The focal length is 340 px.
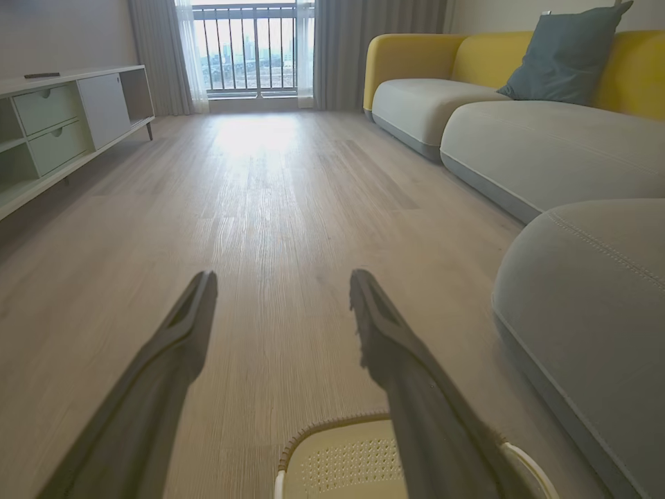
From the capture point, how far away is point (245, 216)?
129.6cm

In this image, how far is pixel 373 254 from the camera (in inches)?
43.32

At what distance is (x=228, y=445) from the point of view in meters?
0.561

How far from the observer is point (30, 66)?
146.6 cm

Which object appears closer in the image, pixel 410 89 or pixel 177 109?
pixel 410 89

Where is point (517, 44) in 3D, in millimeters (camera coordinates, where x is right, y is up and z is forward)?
(1016, 1131, 1915)

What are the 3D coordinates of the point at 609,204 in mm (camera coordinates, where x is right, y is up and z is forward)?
(451, 75, 588)

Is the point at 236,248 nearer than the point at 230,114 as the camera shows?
Yes

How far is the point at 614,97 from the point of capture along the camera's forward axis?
4.685ft

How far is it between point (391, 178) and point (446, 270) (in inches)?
30.02

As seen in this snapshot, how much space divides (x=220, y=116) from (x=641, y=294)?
3.188m

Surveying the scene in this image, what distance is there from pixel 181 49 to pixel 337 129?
1.614 m

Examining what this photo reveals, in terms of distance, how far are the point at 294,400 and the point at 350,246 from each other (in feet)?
1.918

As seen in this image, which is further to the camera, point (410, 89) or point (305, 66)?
point (305, 66)

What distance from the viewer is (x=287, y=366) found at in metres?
0.706

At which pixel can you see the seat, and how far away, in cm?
[614,311], 47.5 cm

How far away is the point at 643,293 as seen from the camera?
44.7 cm

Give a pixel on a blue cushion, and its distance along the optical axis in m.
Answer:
(566, 55), 1.519 m

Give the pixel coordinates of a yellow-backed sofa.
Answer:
[475, 77]

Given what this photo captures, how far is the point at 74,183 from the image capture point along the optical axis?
154.8cm
